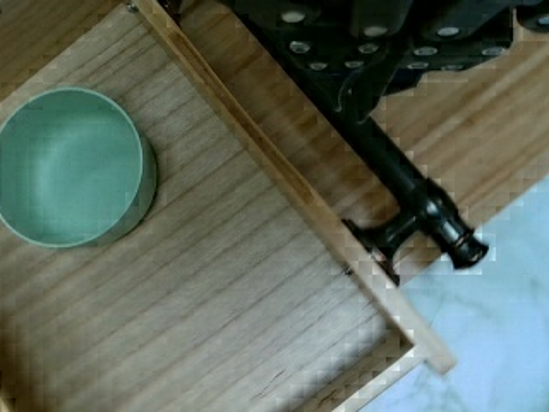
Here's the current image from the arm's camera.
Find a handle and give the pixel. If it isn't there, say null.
x=409, y=194
